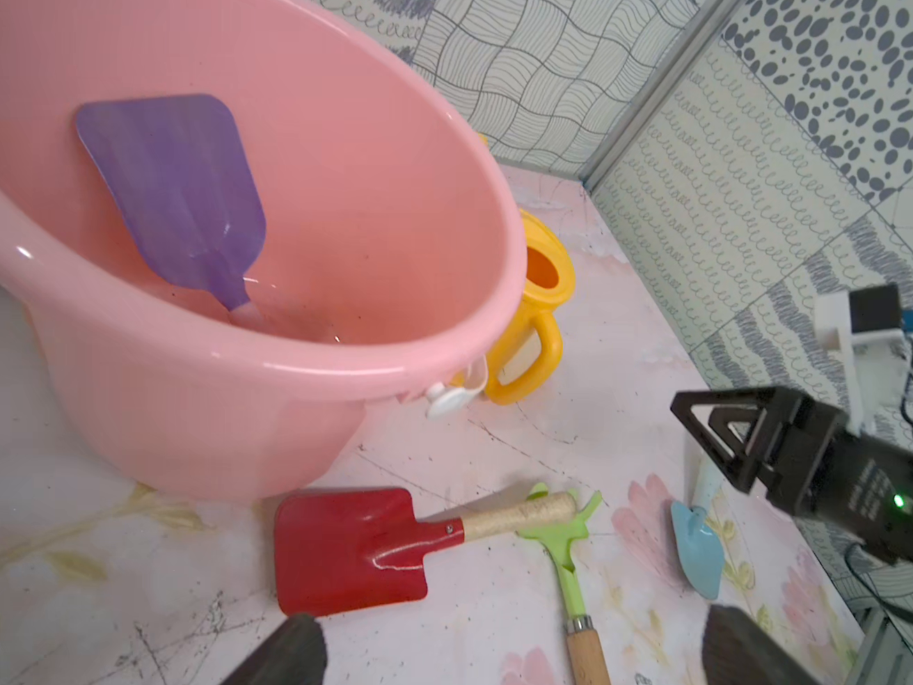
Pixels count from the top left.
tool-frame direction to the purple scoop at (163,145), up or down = up
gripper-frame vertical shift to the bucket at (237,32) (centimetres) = 12.4 up
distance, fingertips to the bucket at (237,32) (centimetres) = 28.4
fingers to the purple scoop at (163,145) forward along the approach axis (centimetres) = 19.1
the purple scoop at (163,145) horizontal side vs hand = left
